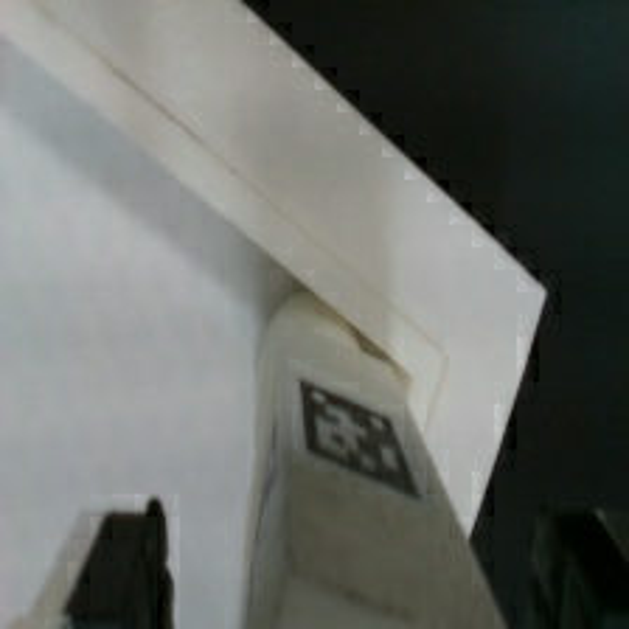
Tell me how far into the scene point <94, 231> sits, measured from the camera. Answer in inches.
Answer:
5.0in
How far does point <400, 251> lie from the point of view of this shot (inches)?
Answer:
4.4in
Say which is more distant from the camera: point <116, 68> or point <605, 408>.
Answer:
Point <605, 408>
